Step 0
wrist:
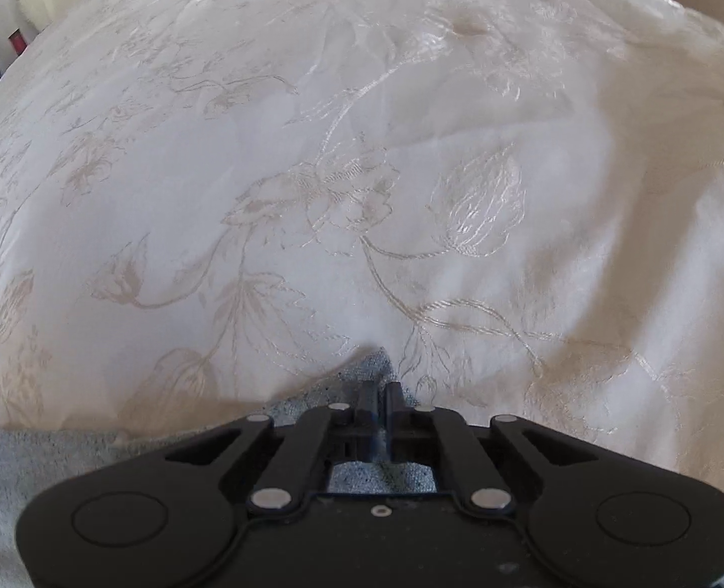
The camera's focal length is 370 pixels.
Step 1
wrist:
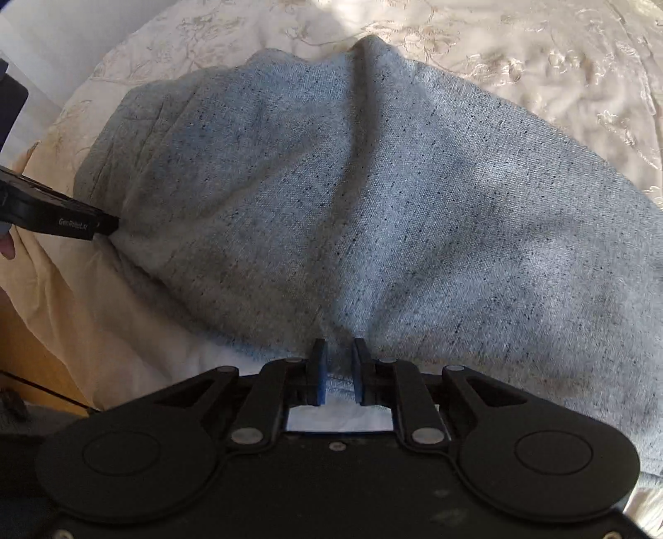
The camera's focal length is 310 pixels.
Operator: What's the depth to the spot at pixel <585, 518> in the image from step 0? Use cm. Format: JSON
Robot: {"result_cm": 4.4}
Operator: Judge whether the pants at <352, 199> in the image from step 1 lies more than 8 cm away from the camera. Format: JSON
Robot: {"result": true}
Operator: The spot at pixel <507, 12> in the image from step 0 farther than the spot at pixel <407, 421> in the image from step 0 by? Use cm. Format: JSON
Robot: {"result_cm": 16.7}
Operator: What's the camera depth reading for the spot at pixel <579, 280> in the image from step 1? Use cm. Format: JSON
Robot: {"result_cm": 14.4}
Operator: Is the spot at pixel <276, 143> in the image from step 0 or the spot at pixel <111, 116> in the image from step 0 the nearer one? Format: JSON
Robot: {"result": "spot at pixel <276, 143> in the image from step 0"}
